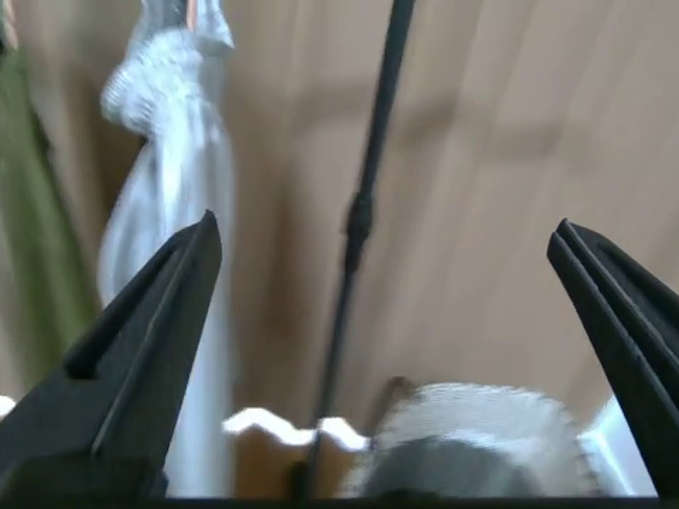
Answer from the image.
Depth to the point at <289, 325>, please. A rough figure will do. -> 1054 mm.
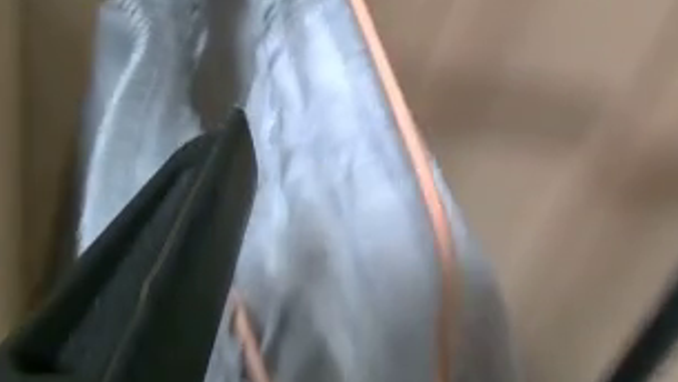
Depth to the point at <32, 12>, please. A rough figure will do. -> 565 mm.
